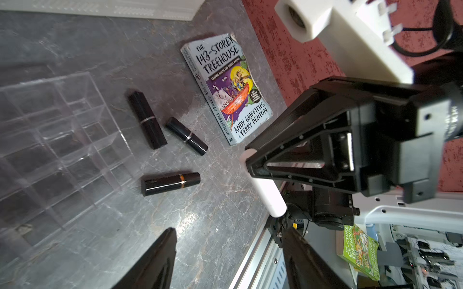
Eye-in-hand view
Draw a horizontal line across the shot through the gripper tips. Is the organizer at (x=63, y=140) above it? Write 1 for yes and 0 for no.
1.
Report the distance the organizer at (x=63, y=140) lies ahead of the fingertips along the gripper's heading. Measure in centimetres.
Roughly 9.1 centimetres.
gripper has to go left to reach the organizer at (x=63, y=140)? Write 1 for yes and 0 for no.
1
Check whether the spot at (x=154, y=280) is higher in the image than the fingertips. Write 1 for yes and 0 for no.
0.
